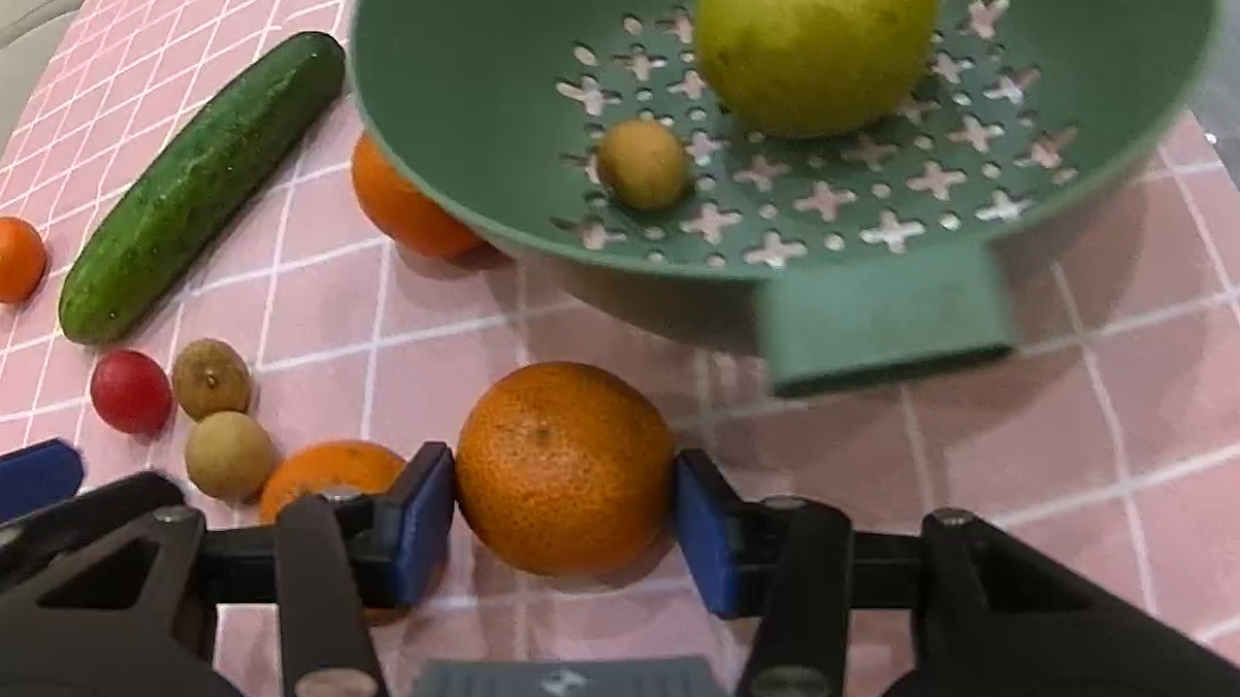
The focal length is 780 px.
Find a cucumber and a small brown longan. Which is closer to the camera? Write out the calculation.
Cucumber: at (201, 188), depth ≈ 26.5 cm
Small brown longan: at (642, 165), depth ≈ 20.2 cm
Comparison: 20.2 < 26.5
Closer to the camera: small brown longan
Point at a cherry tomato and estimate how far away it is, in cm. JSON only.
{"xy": [131, 391], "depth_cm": 23.0}
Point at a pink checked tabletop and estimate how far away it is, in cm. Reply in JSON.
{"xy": [1094, 415], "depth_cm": 14.6}
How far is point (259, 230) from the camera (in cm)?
27.7
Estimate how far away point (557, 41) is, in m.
0.238
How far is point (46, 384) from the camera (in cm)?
28.5
